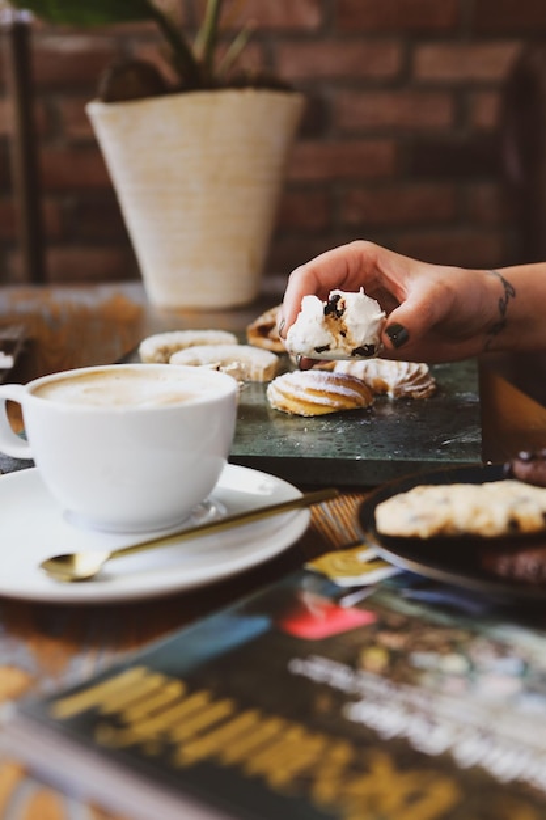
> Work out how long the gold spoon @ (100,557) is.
12.8 cm, roughly.
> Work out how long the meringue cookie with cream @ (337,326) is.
5.5 cm, roughly.
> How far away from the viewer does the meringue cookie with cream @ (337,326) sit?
About 81.1 cm from the camera.
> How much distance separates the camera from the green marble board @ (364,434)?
Around 81.7 cm.
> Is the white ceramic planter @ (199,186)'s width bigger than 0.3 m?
no
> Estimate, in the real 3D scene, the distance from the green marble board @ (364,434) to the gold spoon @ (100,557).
Close to 24.7 cm.
